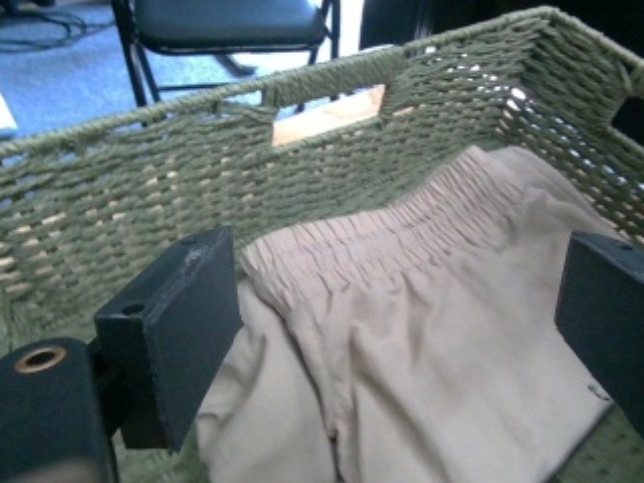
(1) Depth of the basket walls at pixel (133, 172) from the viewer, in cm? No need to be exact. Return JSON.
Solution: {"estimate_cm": 21}
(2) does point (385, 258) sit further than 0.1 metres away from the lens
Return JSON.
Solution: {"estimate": true}
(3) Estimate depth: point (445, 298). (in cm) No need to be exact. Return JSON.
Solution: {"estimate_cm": 24}
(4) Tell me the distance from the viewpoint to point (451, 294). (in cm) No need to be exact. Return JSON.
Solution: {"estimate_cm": 24}
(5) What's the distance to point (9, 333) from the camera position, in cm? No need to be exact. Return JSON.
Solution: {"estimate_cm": 20}
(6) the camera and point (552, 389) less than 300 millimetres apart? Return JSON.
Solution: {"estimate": true}
